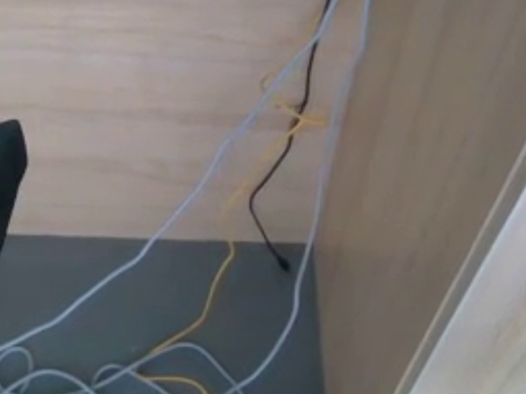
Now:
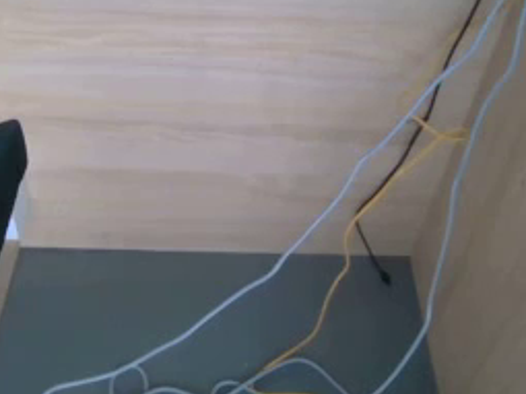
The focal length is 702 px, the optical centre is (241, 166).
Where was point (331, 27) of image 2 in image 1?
[194, 10]
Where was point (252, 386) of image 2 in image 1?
[136, 370]
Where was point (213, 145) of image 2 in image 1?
[96, 129]
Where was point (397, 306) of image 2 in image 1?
[291, 293]
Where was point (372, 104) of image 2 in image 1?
[247, 88]
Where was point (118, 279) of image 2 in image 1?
[16, 263]
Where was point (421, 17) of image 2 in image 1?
[282, 0]
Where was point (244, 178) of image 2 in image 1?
[132, 163]
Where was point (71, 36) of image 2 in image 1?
out of view
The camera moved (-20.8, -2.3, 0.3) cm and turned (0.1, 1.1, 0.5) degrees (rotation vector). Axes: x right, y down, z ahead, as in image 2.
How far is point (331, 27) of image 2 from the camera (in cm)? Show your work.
In image 1: (194, 10)
Lens distortion: small
With the camera's turn undone = (194, 10) rotated by (-0.1, -1.1, -0.5) degrees = (179, 12)
Disparity in x = 179 - 331 = -152 px
Pixels from centre = 179 - 241 = -62 px
Depth = (focal length * move right - pixels from centre * move ahead) / disparity = (702 * (-20.8) - (-62) * 0.3) / (-152) = (-14601.6 - (-18.6)) / (-152) = -14583 / (-152) = 95.9 cm
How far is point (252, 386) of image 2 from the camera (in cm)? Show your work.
In image 1: (136, 370)
Lens distortion: small
With the camera's turn undone = (136, 370) rotated by (-0.1, -1.1, -0.5) degrees = (124, 373)
Disparity in x = 124 - 252 = -128 px
Pixels from centre = 124 - 241 = -117 px
Depth = (focal length * move right - pixels from centre * move ahead) / disparity = (702 * (-20.8) - (-117) * 0.3) / (-128) = (-14601.6 - (-35.1)) / (-128) = -14566.5 / (-128) = 113.8 cm
